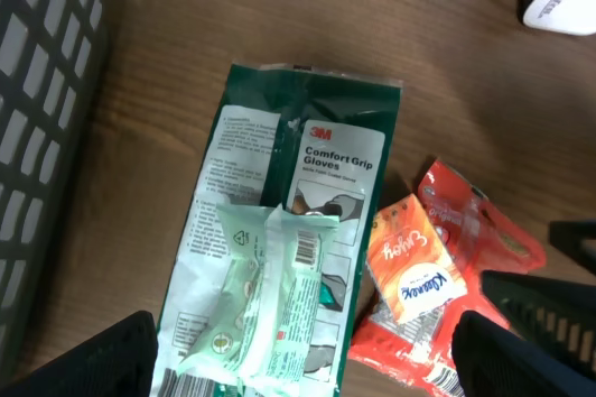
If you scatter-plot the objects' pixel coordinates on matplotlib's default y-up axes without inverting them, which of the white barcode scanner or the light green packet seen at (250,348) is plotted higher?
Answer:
the light green packet
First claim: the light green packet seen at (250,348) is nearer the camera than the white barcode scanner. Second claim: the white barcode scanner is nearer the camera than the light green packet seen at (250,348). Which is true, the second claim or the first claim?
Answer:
the first claim
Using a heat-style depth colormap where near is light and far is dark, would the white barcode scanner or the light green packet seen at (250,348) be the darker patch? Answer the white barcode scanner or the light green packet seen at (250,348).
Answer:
the white barcode scanner
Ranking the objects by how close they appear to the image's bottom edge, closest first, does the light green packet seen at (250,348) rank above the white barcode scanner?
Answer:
yes
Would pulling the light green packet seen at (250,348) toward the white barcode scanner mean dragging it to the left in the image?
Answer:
no
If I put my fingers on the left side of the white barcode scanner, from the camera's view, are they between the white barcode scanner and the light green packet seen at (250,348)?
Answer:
yes
